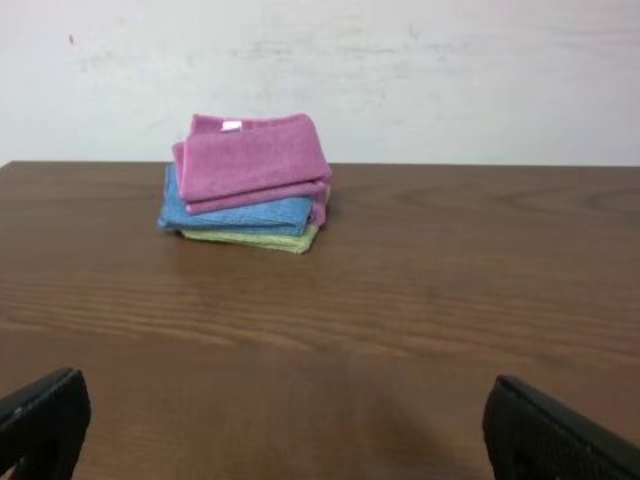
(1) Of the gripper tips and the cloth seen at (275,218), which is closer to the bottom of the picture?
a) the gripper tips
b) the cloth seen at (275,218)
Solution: a) the gripper tips
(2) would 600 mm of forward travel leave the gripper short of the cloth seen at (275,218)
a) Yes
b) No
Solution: b) No
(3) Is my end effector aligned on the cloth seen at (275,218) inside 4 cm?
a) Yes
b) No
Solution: b) No
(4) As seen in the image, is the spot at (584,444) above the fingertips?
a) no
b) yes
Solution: a) no
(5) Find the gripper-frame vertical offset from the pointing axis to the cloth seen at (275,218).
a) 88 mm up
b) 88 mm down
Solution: b) 88 mm down
